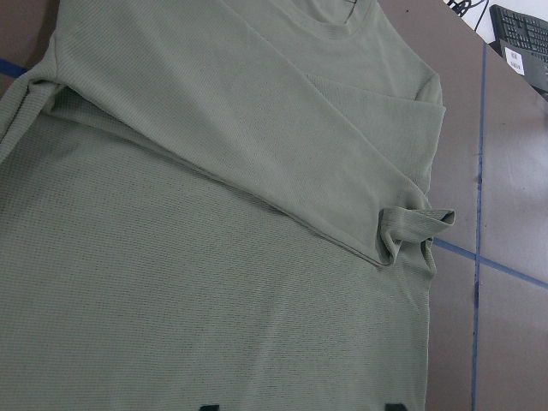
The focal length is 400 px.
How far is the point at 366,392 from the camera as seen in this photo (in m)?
0.43

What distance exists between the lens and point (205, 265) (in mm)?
344

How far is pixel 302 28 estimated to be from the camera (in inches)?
17.74

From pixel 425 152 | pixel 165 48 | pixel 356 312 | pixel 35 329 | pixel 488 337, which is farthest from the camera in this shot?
pixel 488 337

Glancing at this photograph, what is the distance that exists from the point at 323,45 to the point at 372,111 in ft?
0.33

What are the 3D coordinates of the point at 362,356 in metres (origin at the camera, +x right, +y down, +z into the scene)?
(0.097, 0.164, 0.438)

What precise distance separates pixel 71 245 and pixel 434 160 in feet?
1.60

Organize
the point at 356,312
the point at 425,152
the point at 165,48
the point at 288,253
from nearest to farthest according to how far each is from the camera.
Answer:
the point at 165,48 < the point at 288,253 < the point at 356,312 < the point at 425,152

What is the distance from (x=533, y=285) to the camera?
710mm

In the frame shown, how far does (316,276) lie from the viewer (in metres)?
0.41

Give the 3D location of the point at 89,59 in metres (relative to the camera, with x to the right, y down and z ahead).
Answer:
(-0.143, -0.114, 0.306)

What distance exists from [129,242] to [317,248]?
193 millimetres

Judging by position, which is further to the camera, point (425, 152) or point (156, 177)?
point (425, 152)

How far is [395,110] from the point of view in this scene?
533mm

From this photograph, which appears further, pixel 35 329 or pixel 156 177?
pixel 156 177

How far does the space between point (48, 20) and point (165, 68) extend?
0.300ft

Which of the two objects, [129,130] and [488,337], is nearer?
[129,130]

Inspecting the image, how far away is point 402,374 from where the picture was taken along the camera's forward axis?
470 mm

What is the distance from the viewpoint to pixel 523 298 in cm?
68.0

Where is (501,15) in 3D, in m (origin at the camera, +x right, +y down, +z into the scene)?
(0.568, -0.481, 0.991)

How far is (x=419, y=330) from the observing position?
0.50 metres

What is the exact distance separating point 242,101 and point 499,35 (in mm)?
883

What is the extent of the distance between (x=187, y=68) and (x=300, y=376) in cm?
30.9
